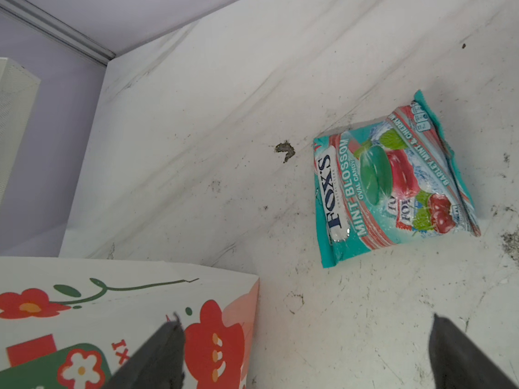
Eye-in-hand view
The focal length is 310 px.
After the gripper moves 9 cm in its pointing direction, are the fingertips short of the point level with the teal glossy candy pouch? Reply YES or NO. YES.
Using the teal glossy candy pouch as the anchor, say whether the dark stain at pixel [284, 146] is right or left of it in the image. left
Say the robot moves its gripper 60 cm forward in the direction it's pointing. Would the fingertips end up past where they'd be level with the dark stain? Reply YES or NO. YES.
